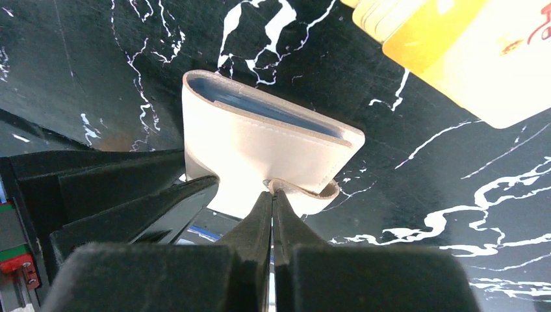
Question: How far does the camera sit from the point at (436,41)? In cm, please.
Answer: about 7.8 centimetres

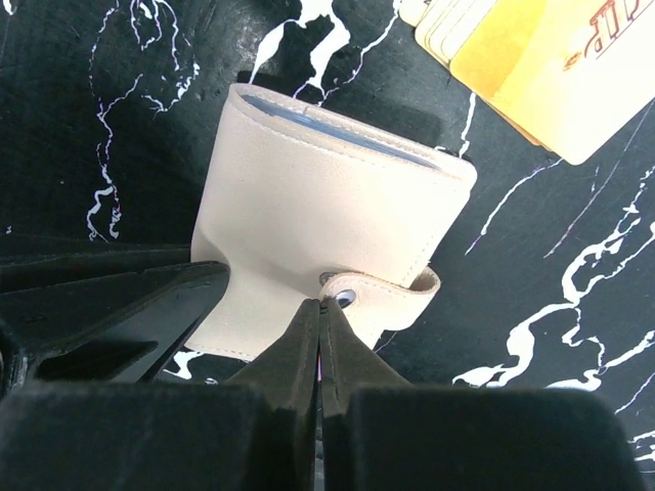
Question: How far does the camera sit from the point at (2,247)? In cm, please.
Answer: about 11.6 centimetres

